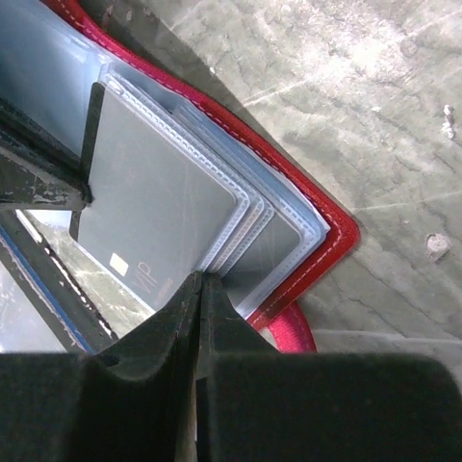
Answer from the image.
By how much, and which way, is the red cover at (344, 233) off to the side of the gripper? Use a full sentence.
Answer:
The side-to-side move that centers the gripper on the red cover at (344, 233) is 3.9 centimeters right.
